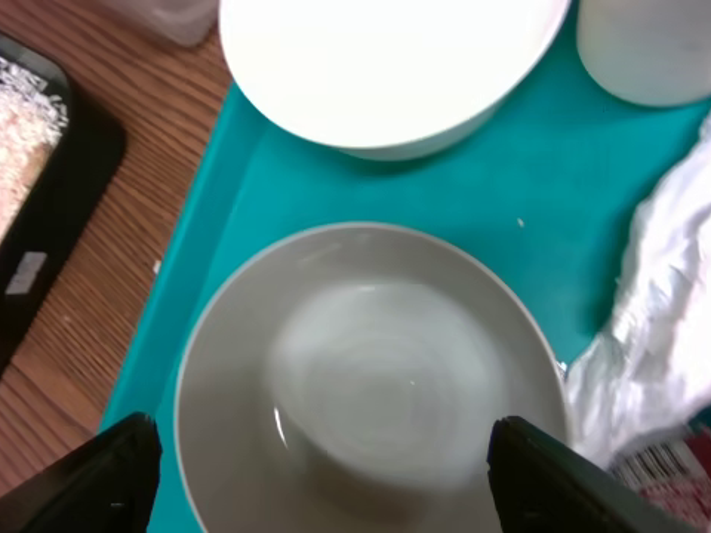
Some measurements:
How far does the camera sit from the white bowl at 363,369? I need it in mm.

Roughly 183 millimetres

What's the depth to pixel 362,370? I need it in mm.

Roughly 184 millimetres

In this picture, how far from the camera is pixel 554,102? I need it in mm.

Roughly 189 millimetres

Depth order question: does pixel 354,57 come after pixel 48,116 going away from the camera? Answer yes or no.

No

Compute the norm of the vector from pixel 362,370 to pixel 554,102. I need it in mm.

Roughly 127 millimetres

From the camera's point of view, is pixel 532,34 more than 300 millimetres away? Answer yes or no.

No

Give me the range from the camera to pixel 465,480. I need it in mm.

Roughly 168 millimetres

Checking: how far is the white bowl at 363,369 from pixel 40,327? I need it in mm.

Roughly 170 millimetres

